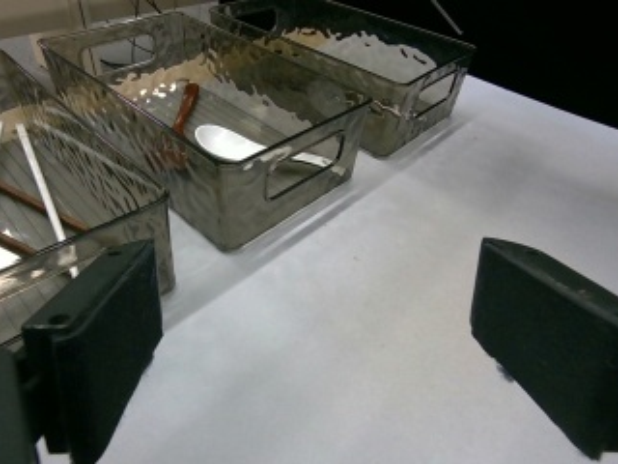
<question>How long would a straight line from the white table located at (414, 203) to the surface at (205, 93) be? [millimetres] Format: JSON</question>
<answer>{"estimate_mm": 265}</answer>
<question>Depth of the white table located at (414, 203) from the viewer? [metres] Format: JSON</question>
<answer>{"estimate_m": 0.367}</answer>
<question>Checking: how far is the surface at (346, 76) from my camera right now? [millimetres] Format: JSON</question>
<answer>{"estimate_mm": 385}</answer>
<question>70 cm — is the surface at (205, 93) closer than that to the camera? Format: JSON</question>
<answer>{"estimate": true}</answer>
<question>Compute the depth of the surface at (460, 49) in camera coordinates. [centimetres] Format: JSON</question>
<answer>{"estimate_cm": 45.7}</answer>
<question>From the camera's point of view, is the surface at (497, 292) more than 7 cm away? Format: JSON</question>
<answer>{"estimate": true}</answer>
